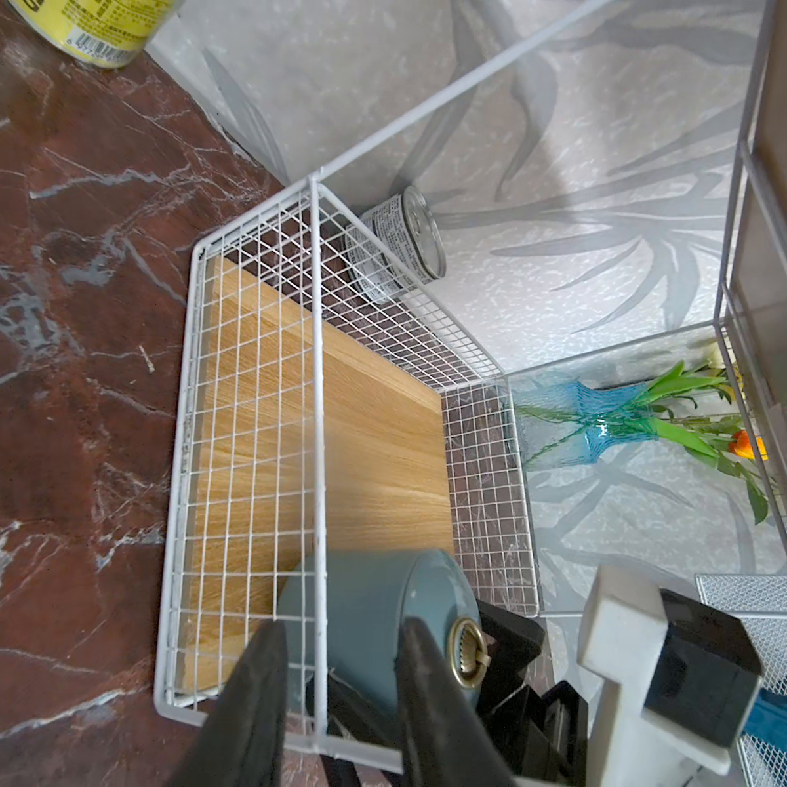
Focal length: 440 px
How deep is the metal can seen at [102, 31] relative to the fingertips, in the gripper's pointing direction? about 171 millimeters
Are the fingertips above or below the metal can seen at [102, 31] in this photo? below
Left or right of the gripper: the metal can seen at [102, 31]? left
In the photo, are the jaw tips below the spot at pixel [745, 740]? no
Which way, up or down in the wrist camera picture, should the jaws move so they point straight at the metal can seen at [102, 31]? up
